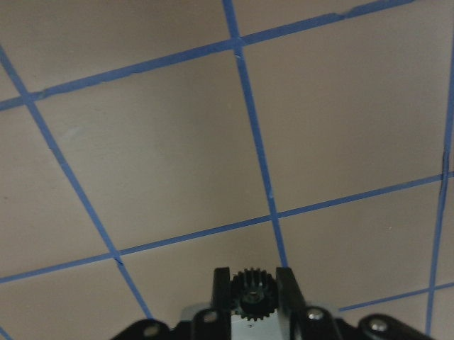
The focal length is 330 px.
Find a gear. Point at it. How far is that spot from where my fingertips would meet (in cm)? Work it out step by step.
Where the fingertips would meet: pixel (252, 288), depth ≈ 16.0 cm
Gear: pixel (254, 288), depth ≈ 14.5 cm
Forward = object depth − fingertip depth = 14.5 − 16.0 = -1.5 cm
Right of the fingertips ≈ 0.0 cm
Down from the fingertips ≈ -0.5 cm
Total distance = √(forward² + right² + down²) = √((-1.5)² + 0.0² + (-0.5)²) = 1.6 cm
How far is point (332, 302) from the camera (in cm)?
57.2
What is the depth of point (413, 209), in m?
0.483
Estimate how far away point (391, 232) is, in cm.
50.2
